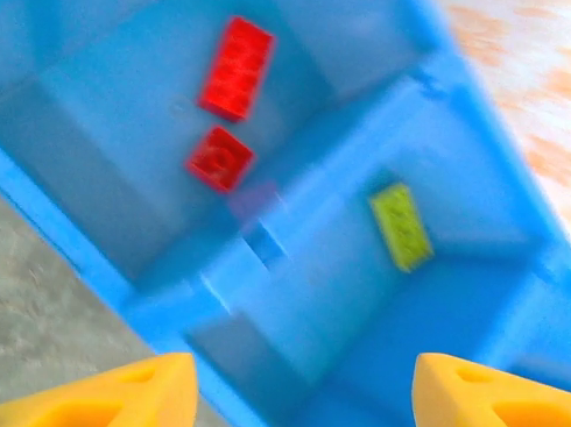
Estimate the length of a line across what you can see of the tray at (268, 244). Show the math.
Actual size ≈ 24.4 cm
Edge pixels: (104, 301), (478, 89)
Size in the image = sqrt((478 - 104)^2 + (301 - 89)^2) = 430 px
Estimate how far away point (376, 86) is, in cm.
29.7
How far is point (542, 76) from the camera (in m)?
0.377
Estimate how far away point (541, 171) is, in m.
0.447
